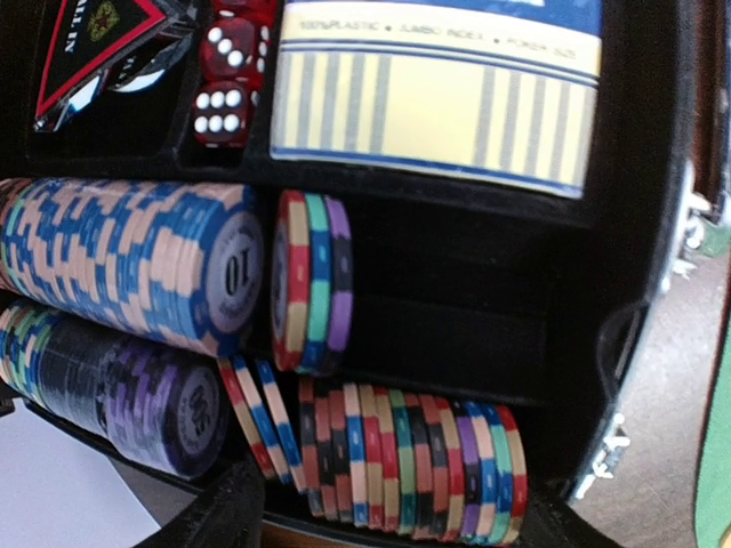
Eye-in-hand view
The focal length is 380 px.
Camera-to-point [388, 393] range? Give it in cm.
=> 8.5 cm
Next, the distance between point [79, 391] and point [94, 184]. Give it in cm.
=> 5.7 cm
From this vantage point, how far off is point [611, 507]? Give it in cm.
=> 11.6 cm
